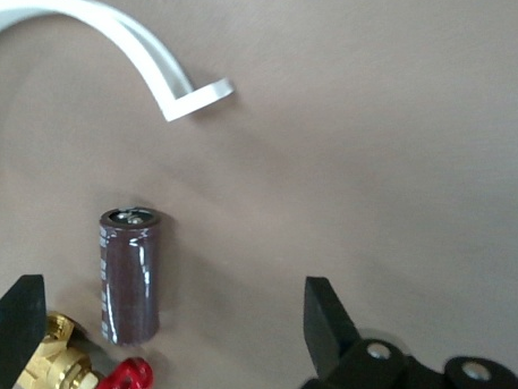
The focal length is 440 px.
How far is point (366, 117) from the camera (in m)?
0.194
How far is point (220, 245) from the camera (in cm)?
22.1
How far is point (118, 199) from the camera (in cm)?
23.1
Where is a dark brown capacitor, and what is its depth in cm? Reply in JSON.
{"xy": [128, 230], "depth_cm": 20.7}
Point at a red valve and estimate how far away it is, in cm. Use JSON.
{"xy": [128, 383], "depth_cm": 21.5}
